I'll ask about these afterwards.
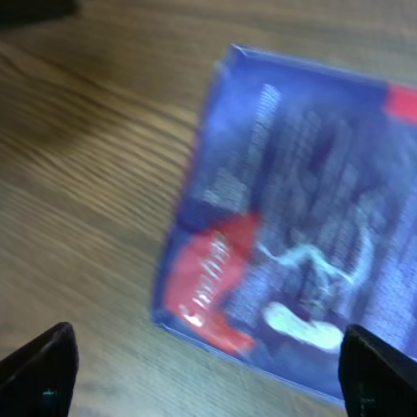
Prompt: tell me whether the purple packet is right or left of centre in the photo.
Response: right

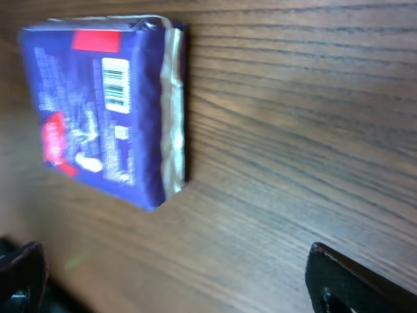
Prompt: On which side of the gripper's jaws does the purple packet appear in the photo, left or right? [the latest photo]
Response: left

